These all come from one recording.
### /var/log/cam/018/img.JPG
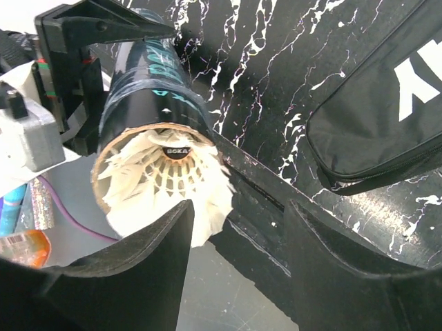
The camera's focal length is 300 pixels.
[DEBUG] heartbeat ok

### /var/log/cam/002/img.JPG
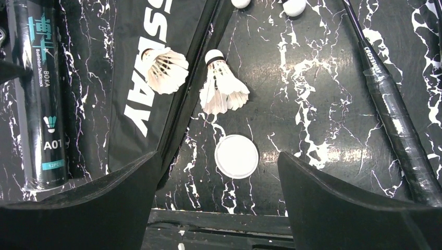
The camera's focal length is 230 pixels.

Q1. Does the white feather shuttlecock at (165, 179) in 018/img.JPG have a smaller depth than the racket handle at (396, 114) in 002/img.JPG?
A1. Yes.

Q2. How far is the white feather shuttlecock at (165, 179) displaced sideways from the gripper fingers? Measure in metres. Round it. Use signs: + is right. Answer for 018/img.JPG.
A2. -0.04

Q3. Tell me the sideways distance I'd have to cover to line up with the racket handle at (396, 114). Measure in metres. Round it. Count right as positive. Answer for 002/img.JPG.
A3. +0.19

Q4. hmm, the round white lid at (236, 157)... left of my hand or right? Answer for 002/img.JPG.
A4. right

